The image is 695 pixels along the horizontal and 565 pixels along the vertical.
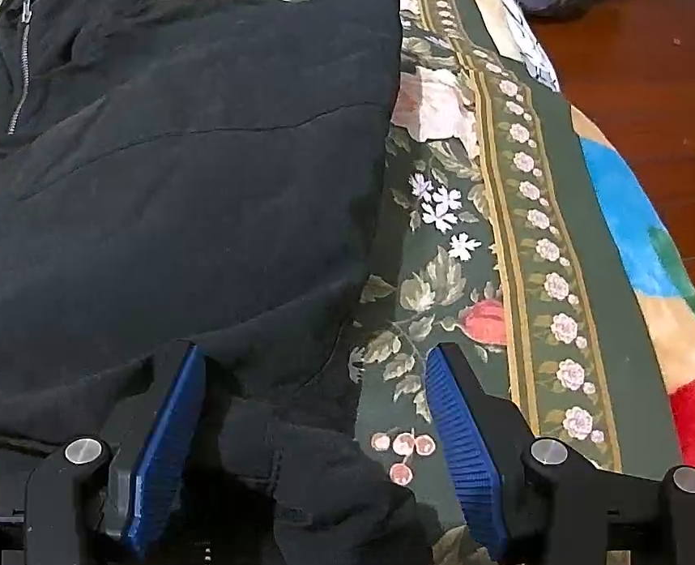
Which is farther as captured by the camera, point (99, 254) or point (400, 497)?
point (99, 254)

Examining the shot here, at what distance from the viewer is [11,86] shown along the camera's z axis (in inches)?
11.19

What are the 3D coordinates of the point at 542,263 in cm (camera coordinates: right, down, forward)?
(7.8, -0.6, 18.9)

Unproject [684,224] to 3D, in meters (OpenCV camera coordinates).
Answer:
(0.671, -0.096, 0.825)

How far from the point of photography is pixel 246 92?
0.183 metres

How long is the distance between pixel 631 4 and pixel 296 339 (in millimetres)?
1619

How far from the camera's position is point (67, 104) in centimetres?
25.9

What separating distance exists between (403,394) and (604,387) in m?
0.073

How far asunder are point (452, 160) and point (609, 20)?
53.06 inches

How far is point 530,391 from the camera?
157 mm

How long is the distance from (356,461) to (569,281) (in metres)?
0.120

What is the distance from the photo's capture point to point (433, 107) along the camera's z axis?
23.1 centimetres

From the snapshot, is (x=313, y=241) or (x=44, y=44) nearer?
(x=313, y=241)

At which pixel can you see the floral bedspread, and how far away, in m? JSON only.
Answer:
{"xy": [488, 214], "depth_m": 0.203}

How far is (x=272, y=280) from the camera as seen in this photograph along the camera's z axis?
139mm

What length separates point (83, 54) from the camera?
10.50 inches

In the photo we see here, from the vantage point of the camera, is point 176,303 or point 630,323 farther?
point 630,323

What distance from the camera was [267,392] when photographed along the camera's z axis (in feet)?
0.432
